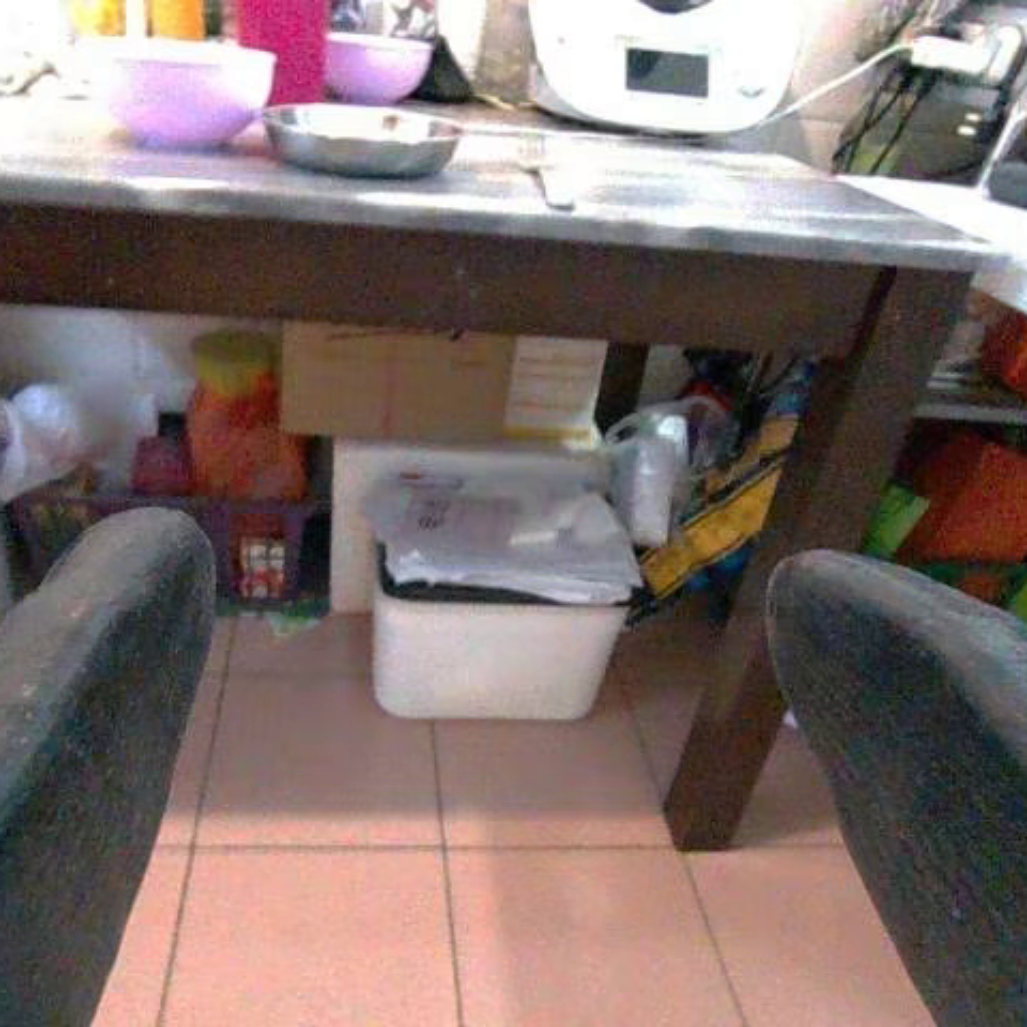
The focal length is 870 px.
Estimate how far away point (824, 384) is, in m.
0.736
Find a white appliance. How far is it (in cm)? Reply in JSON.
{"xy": [692, 52], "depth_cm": 93.3}
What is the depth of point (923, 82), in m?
1.024
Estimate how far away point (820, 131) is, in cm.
122.9
